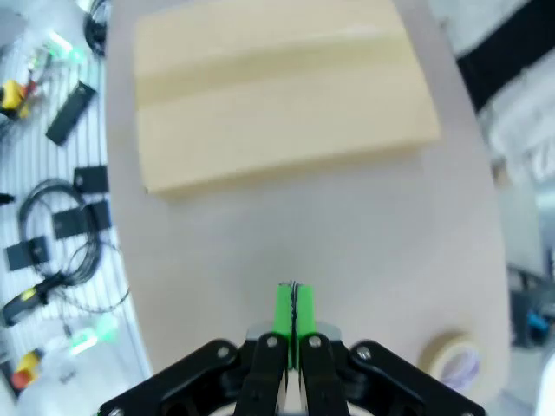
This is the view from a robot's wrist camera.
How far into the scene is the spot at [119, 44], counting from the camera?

43.8 centimetres

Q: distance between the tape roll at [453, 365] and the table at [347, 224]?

27.5 centimetres

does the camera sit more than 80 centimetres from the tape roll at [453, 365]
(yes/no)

no

